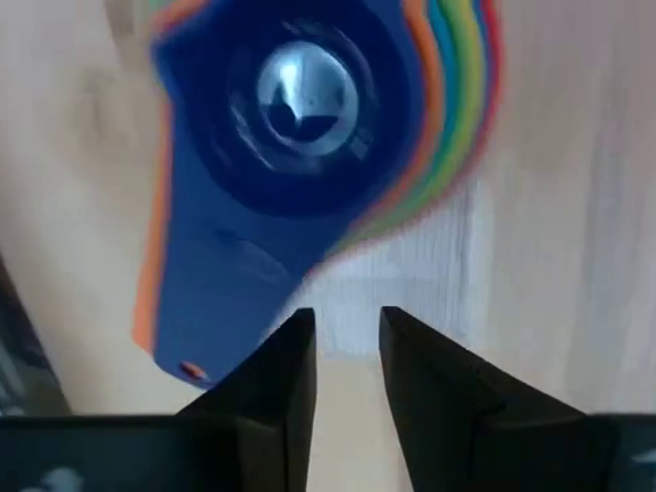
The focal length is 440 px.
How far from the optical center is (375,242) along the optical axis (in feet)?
0.611

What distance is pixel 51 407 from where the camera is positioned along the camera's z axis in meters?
0.244

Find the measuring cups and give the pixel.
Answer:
(302, 111)

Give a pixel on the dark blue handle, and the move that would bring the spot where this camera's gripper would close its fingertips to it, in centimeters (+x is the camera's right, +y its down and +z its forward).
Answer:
(207, 301), offset (-6.3, 0.6, 9.9)

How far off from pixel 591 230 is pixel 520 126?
5.1 cm

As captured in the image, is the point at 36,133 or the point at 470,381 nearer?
the point at 470,381

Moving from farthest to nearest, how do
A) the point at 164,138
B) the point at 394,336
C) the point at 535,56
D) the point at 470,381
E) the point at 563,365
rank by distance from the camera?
1. the point at 563,365
2. the point at 164,138
3. the point at 535,56
4. the point at 394,336
5. the point at 470,381

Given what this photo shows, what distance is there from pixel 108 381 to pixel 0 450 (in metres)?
0.233

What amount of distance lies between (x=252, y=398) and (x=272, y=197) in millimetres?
127

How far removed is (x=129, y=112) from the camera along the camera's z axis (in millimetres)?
174

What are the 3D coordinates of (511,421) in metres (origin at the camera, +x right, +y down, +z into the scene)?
(0.023, 0.022, 0.056)

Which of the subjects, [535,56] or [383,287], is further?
[383,287]

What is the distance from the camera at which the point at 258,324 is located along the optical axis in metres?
0.210

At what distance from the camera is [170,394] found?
0.774ft

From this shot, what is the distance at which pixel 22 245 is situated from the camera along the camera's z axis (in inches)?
8.16

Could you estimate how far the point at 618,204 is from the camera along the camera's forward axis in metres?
0.170

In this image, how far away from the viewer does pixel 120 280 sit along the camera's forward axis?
208 millimetres

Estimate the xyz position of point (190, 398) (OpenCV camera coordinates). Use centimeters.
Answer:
(-7.5, 8.3, 23.5)

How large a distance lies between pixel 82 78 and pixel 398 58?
123 millimetres
